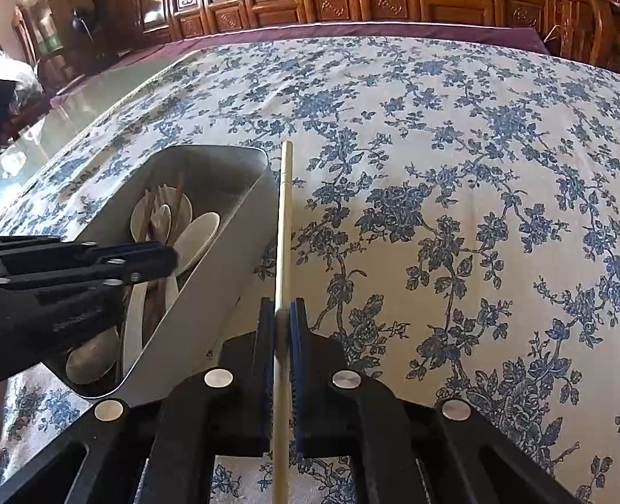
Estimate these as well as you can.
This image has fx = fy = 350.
Question: I need to know if the spot at (376, 206) is closer than 60cm to the camera. (Y/N)
Answer: Y

Question: Judge whether the spot at (325, 373) lies more than 6cm away from the camera. (Y/N)
Answer: Y

Question: How far is the spot at (373, 142) away from the spot at (325, 373)? Give it in centimetres.
Answer: Estimated: 28.4cm.

Question: Is the distance from the camera to the spot at (4, 274) smaller than the distance from the camera to the spot at (373, 142)? (Y/N)
Answer: Y

Question: Find the depth of the spot at (216, 342). Give it in centimetres.
Answer: The spot at (216, 342) sits about 21.4cm away.

Question: As seen in the photo, which lies farther from the camera: the spot at (225, 175) or the spot at (134, 12)?
Answer: The spot at (134, 12) is deeper.

Question: Any idea how far the spot at (4, 274) is from the spot at (225, 175)? Give it in centimetres.
Answer: Straight line: 20.5cm.

Question: How far are the spot at (216, 342) and the spot at (376, 206) from each other? Give it in centimetres.
Answer: I'd say 15.5cm.

